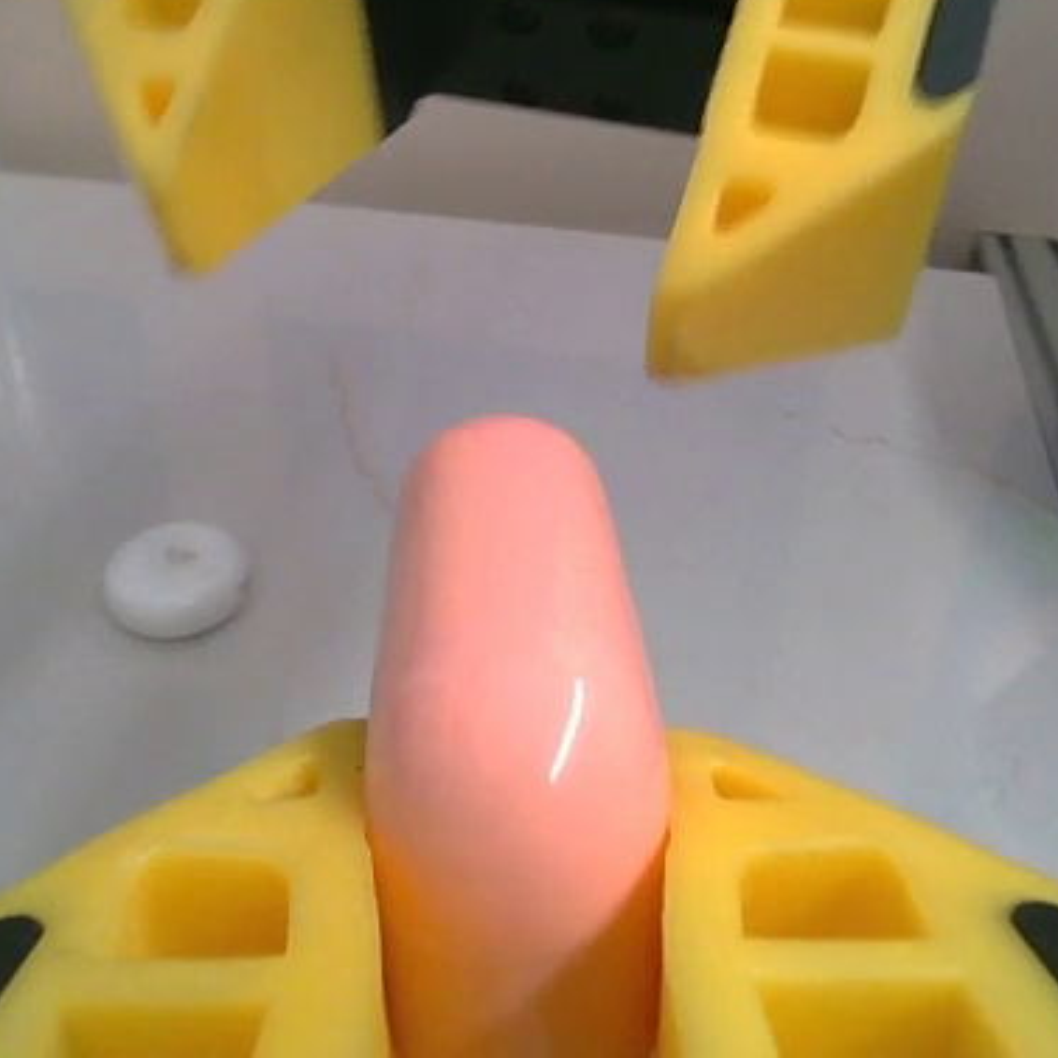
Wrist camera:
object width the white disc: 4.7 cm
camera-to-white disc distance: 37.8 cm
